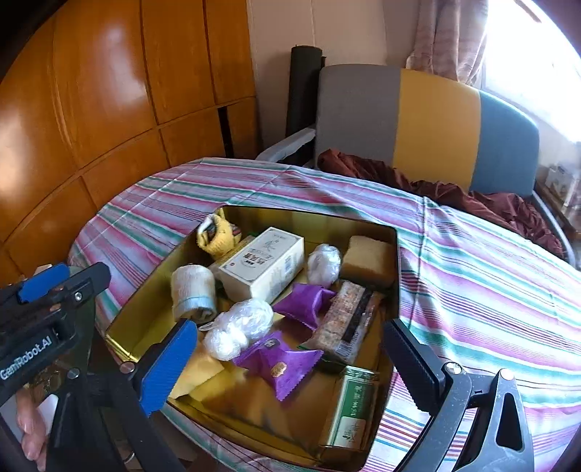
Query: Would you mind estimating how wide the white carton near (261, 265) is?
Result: around 6.8 centimeters
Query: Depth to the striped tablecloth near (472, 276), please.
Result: around 25.3 centimeters
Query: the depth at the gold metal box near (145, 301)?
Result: around 22.8 centimeters
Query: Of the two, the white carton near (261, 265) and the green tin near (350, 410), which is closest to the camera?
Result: the green tin
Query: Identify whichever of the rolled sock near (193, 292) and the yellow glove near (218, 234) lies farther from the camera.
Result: the yellow glove
